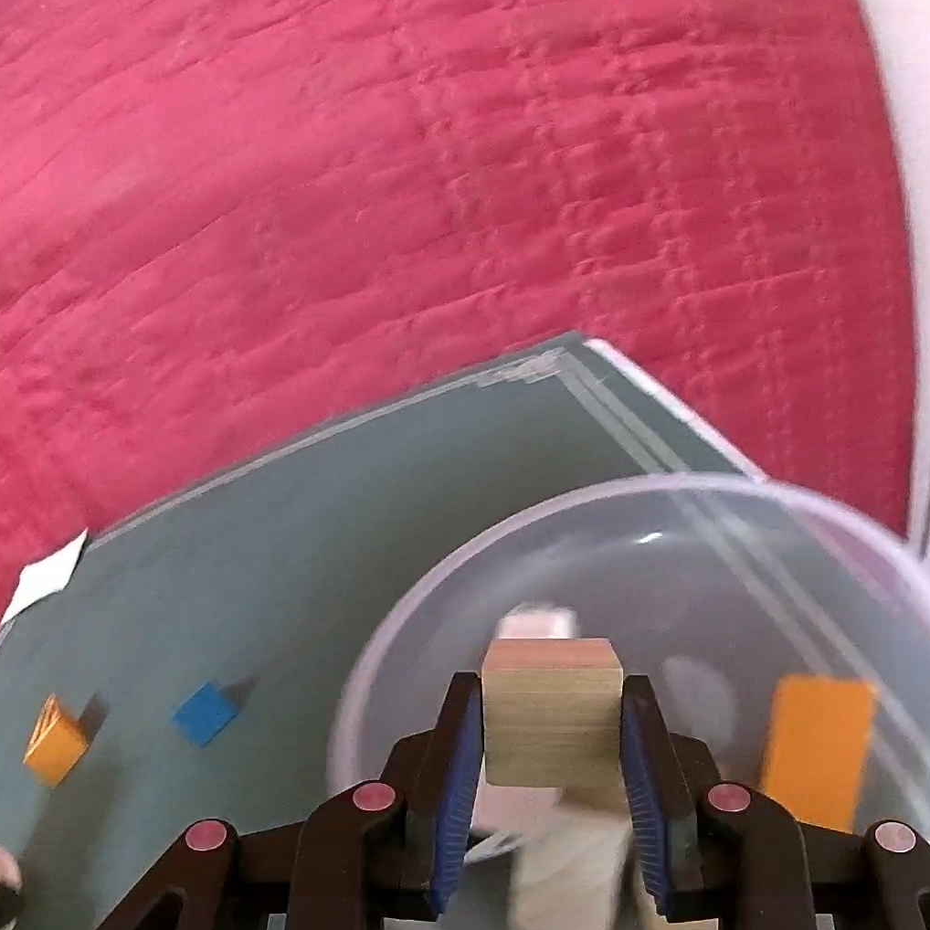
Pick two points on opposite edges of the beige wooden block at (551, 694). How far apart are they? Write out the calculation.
True size ≈ 3.4 cm
Edges: (551, 639), (551, 786)
Size in the image = 786 - 639 = 147 px
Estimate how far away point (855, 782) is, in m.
0.134
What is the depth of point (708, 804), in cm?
7.6
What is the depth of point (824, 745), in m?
0.140
